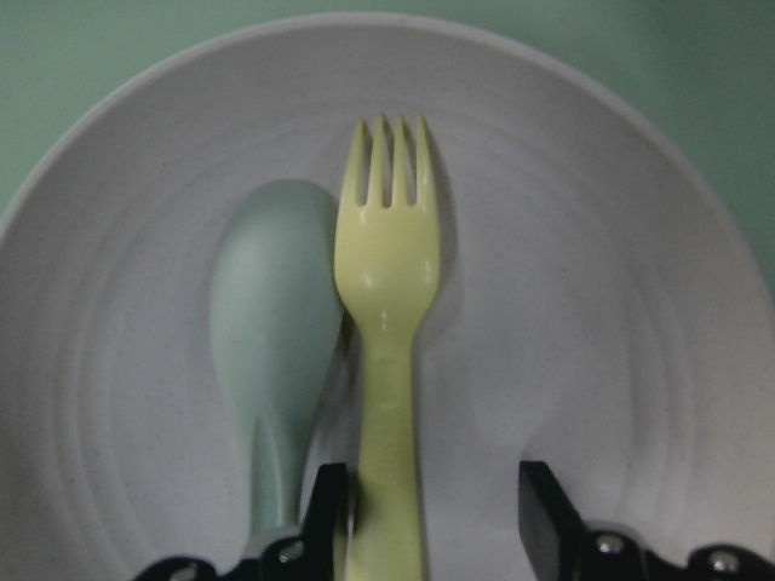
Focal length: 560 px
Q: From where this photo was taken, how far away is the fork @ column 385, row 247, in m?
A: Roughly 0.137m
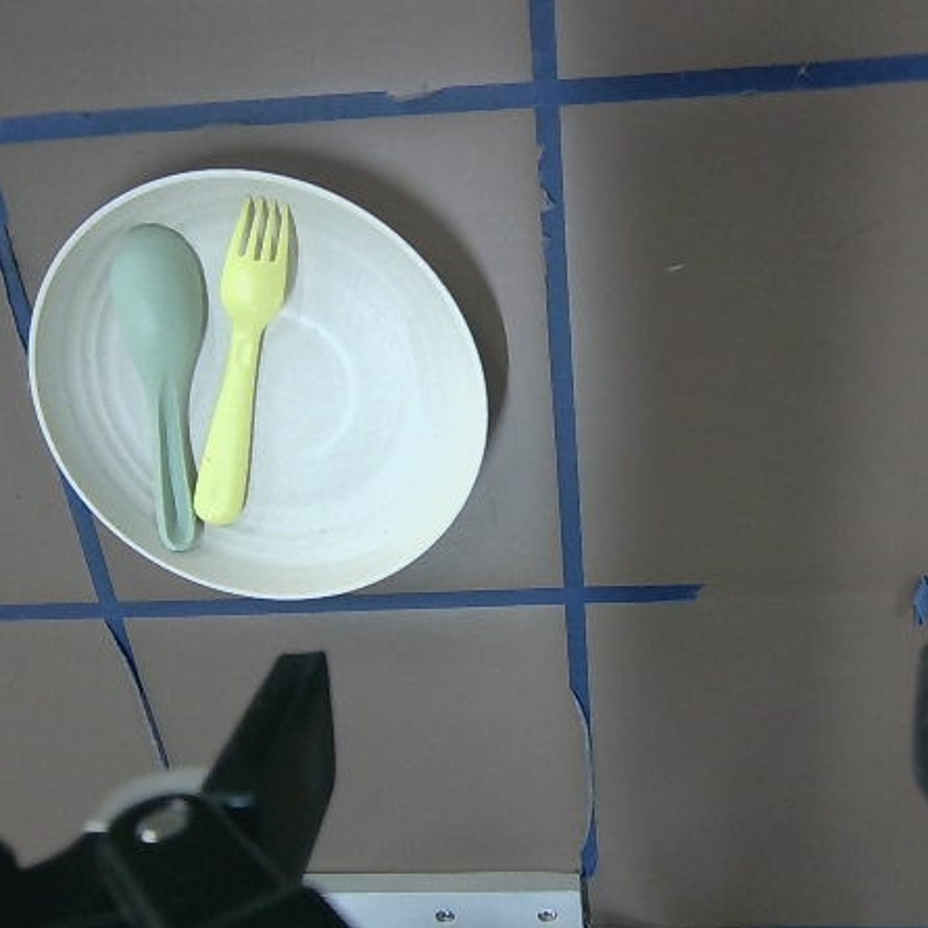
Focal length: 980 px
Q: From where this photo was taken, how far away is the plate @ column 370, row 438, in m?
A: Roughly 0.451m
